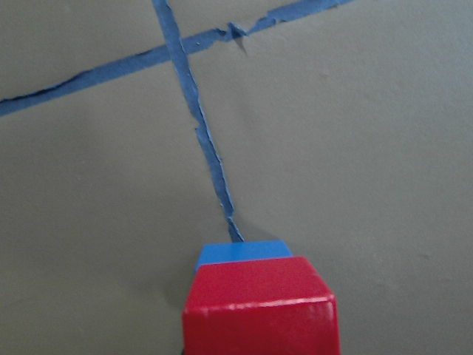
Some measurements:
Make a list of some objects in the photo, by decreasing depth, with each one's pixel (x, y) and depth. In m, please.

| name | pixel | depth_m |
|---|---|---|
| blue tape | [131, 64] | 0.207 |
| blue tape | [169, 27] | 0.207 |

